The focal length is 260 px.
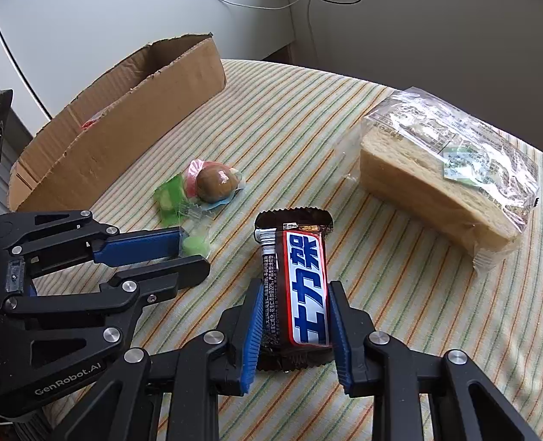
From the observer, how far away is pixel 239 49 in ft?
1.708

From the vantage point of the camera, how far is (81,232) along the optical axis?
0.122m

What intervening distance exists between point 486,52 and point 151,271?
24.84 inches

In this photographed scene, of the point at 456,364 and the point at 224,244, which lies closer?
the point at 456,364

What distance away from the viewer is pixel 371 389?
6.3 cm

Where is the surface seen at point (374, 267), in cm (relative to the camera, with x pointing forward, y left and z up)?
(12.8, -5.3, -2.4)

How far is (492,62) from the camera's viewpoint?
317 mm

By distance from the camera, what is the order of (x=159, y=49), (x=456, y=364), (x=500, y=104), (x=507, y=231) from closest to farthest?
(x=456, y=364), (x=507, y=231), (x=159, y=49), (x=500, y=104)

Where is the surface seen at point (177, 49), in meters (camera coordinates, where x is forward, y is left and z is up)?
(0.272, 0.125, 0.216)

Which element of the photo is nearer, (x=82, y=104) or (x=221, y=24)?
(x=82, y=104)

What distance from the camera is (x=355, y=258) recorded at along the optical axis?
133mm

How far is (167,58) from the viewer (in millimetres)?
298

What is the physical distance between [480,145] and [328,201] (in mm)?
100

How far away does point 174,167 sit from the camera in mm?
205

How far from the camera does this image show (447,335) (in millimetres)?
99

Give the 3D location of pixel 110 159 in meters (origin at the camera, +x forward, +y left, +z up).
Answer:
(0.198, 0.143, 0.053)

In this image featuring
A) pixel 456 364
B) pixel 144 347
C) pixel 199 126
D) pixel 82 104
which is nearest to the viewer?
pixel 456 364

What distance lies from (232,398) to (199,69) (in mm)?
264

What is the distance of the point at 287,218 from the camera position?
0.434 feet

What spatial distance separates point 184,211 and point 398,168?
0.444ft

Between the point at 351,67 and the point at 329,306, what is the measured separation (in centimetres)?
66.1

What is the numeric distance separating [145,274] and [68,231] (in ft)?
0.195

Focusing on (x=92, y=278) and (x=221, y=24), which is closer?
(x=92, y=278)
